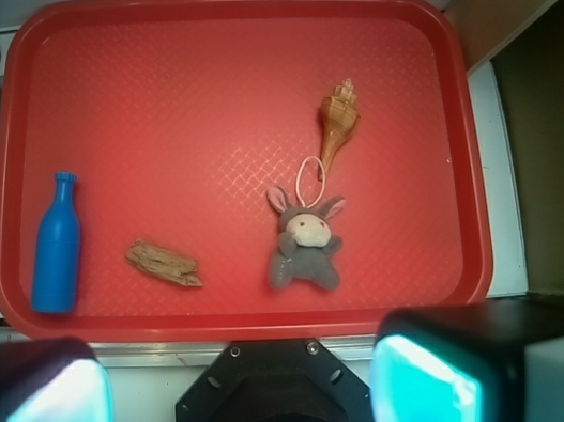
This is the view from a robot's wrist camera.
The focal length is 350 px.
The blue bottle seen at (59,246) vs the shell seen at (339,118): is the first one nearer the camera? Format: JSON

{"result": true}

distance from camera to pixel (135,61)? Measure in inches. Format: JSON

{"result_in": 12.3}

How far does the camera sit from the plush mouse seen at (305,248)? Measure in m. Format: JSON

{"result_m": 0.285}

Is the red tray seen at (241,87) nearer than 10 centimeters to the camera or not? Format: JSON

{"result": false}

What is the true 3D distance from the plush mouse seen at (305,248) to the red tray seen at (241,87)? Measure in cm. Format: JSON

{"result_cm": 15.8}

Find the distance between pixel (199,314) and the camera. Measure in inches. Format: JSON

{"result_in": 11.4}

